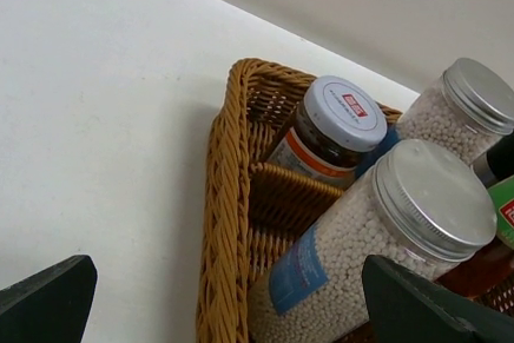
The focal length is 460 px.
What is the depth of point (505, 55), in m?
0.609
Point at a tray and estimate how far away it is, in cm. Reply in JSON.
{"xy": [243, 243], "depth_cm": 26.0}
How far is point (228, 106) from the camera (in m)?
0.325
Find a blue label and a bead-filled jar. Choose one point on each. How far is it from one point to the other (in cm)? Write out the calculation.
Blue label: pixel (298, 274), depth ≈ 24.1 cm
Bead-filled jar: pixel (419, 211), depth ≈ 18.2 cm
Gap in the image plane ≈ 5.2 cm
Depth gap = 24.1 - 18.2 = 5.9 cm
Distance = √(gap in the image plane² + depth gap²) = √(5.2² + 5.9²) = 7.9 cm
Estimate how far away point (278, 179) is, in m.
0.307
